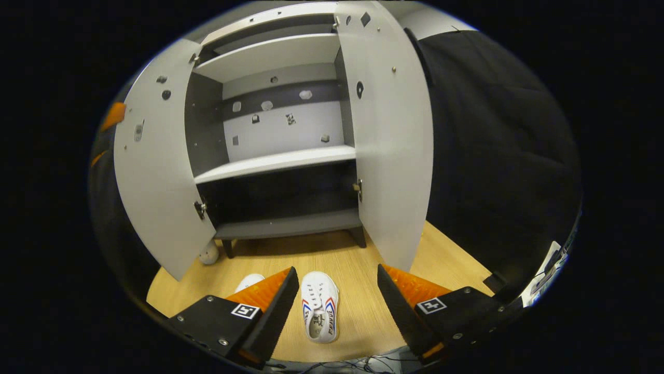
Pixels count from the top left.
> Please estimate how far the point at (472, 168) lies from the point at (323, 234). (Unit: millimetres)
805 mm
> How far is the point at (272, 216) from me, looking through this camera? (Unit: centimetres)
53.3 cm
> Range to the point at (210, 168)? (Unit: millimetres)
458 mm
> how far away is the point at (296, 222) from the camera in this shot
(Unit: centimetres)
49.0 cm
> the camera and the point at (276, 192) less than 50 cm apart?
no
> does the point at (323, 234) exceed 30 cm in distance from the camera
yes
